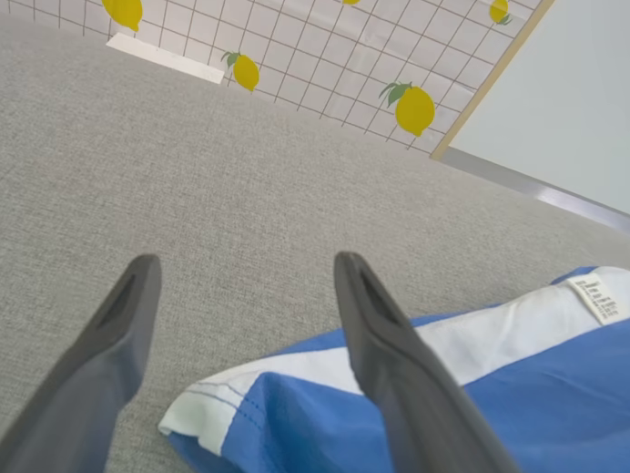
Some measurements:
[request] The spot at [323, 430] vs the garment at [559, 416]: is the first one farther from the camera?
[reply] No
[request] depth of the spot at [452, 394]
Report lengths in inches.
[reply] 2.9
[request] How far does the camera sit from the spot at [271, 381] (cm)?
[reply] 15.5
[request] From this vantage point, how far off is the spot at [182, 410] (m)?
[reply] 0.151
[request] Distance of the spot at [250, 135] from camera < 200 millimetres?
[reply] No
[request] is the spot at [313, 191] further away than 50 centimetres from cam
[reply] No
